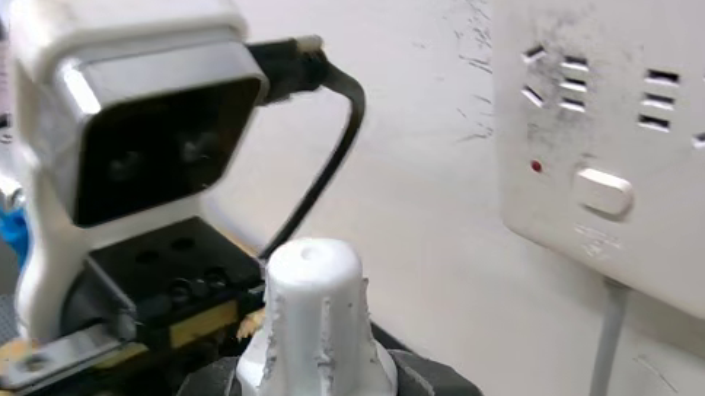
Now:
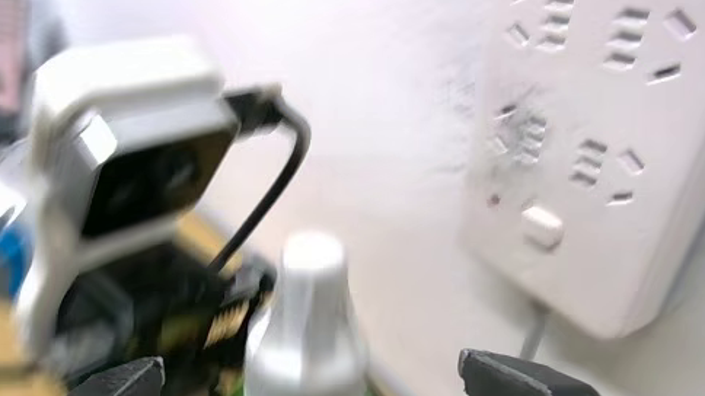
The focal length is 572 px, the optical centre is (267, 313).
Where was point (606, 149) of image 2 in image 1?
[678, 77]
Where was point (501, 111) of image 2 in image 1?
[526, 56]
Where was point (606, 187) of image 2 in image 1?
[687, 126]
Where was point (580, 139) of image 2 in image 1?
[638, 71]
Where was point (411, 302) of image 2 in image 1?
[460, 295]
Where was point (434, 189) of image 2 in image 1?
[464, 164]
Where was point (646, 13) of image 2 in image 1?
out of view
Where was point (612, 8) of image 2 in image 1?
out of view
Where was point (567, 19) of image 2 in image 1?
out of view
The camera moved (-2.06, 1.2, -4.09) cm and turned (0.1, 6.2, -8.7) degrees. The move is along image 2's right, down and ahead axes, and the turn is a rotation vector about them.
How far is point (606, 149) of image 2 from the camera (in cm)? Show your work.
Same point in image 1: (678, 77)
Lens distortion: too large to triangulate
Depth ~ 20.1 cm
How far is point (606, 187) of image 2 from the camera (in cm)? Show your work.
Same point in image 1: (687, 126)
Lens distortion: too large to triangulate
Depth ~ 20.6 cm
